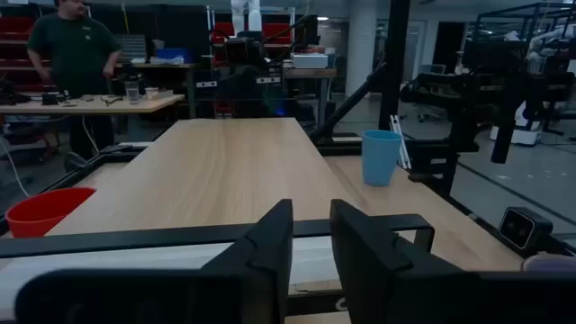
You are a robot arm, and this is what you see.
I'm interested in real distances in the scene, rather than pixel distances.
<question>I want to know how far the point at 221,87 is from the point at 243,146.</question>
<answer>19.9 cm</answer>
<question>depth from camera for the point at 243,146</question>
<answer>35.3 cm</answer>
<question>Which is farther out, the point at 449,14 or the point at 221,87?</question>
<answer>the point at 449,14</answer>
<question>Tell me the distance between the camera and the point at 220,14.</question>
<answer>384.4 cm</answer>
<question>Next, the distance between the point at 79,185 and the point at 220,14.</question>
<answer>386.4 cm</answer>
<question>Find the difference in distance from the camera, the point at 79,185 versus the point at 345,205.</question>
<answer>49.9 cm</answer>
